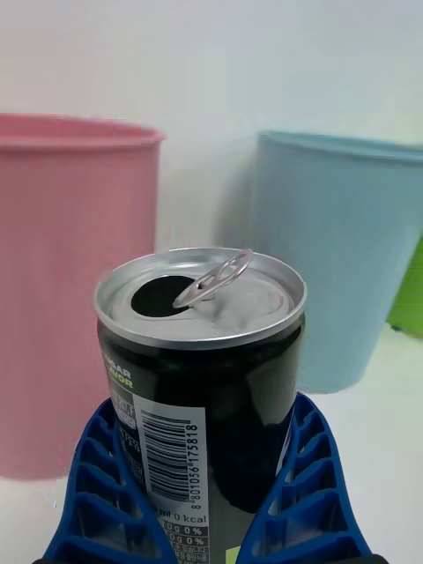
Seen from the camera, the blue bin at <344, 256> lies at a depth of 267 millimeters.
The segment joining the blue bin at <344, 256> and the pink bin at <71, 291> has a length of 198 millimeters.
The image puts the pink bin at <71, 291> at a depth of 179 millimeters.
